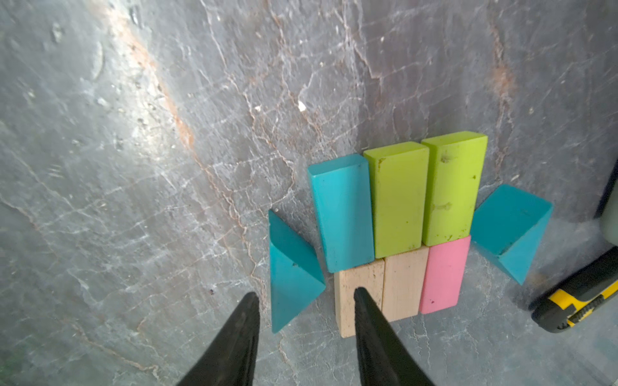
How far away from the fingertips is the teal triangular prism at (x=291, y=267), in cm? 1.8 cm.
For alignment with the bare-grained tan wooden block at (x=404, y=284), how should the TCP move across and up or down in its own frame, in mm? Right by 66 mm / down by 30 mm.
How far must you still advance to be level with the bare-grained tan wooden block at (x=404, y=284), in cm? 3.9 cm.
